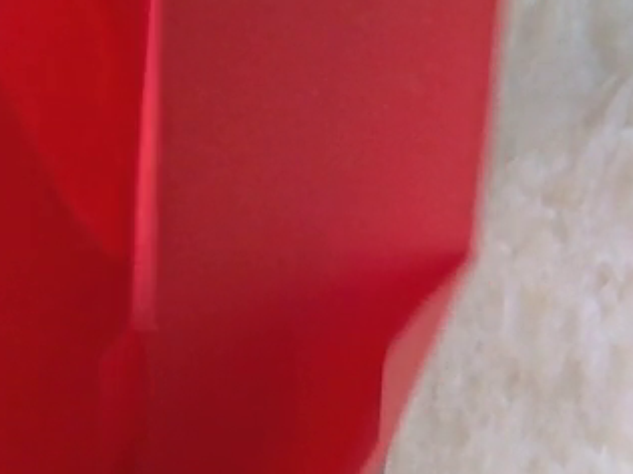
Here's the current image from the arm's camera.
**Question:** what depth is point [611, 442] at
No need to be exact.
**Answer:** Approximately 35 cm.

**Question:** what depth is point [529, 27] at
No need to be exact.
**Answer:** Approximately 54 cm.

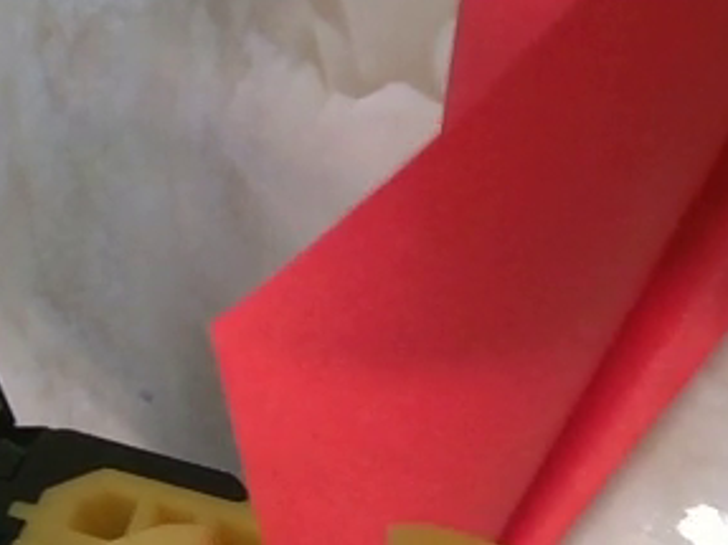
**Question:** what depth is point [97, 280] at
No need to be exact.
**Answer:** Approximately 27 cm.

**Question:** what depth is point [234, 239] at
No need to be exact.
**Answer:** Approximately 21 cm.

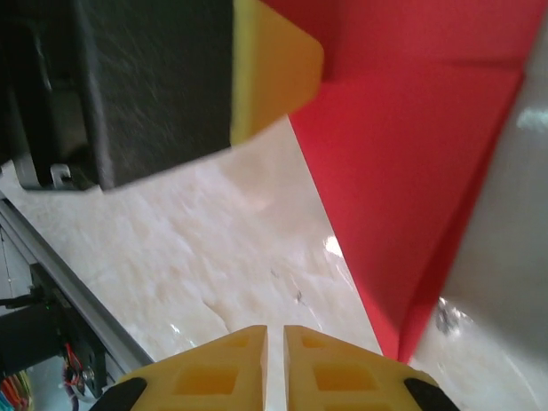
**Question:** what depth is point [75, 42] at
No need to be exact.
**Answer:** Approximately 6 cm.

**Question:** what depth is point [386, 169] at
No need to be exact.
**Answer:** Approximately 11 cm.

